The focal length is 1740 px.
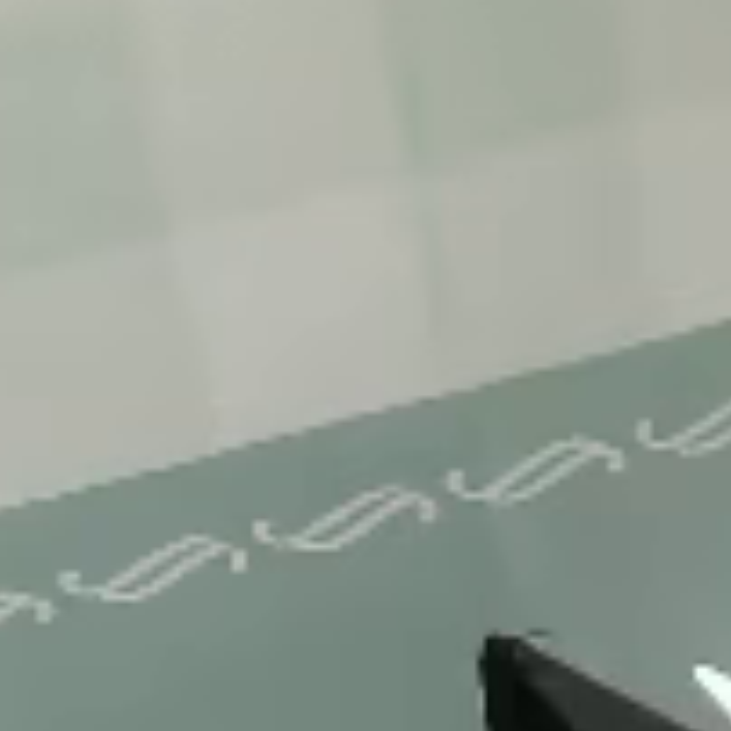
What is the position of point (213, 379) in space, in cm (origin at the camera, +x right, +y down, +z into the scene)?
(-2.5, 0.2, 29.0)

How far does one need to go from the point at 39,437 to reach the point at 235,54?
0.231 feet

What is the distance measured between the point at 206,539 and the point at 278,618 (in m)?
0.02

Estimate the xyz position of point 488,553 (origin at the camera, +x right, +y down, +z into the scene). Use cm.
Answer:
(2.2, 3.4, 31.3)

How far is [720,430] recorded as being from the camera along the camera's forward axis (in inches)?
12.46

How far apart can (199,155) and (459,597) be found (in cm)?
9.4

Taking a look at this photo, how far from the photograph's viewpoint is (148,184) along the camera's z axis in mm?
277

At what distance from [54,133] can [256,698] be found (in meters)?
0.11

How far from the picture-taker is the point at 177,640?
303 millimetres

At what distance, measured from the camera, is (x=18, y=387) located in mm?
282

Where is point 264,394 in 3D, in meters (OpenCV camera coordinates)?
(-0.017, 0.005, 0.293)

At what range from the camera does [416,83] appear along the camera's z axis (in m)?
0.28

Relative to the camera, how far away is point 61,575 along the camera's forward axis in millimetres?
295

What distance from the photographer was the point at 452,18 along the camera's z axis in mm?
281

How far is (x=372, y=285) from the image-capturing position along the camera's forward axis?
29.2 centimetres

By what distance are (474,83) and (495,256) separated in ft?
0.10

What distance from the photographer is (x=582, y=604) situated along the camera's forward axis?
0.32 meters

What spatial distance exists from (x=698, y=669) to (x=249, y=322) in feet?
0.36
